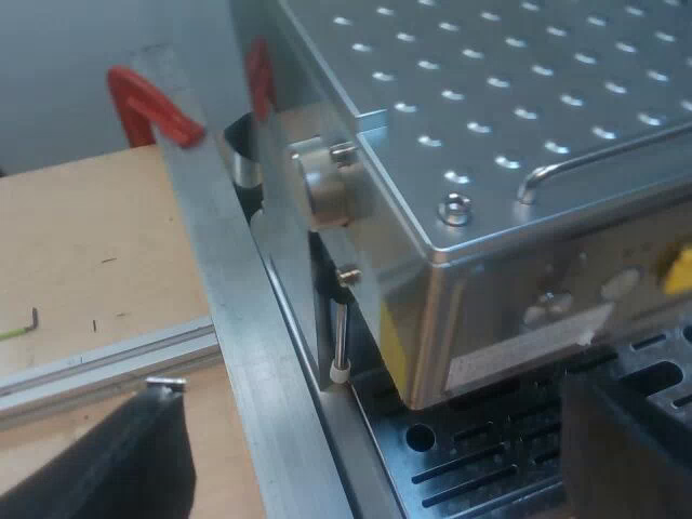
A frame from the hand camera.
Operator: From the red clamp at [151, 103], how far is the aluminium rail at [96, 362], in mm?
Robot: 248
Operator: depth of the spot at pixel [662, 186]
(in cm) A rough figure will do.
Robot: 20
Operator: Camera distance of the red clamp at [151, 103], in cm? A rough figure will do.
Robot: 60
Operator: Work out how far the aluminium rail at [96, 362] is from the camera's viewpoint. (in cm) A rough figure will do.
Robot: 50
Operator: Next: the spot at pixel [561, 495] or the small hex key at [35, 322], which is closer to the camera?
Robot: spot at pixel [561, 495]
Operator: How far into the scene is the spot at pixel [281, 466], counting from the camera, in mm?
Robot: 427
